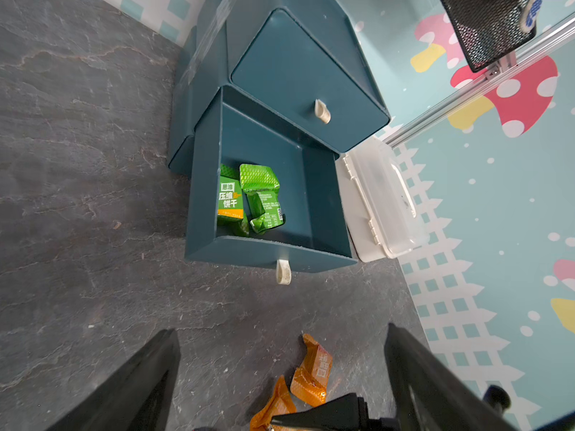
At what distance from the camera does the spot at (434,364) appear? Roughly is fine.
7 cm.
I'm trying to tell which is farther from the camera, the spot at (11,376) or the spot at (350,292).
The spot at (350,292).
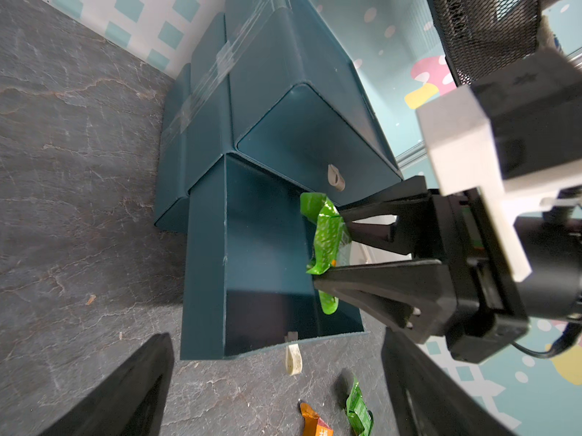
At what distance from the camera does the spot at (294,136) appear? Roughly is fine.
19 cm.
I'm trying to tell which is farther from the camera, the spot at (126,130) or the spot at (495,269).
The spot at (126,130).
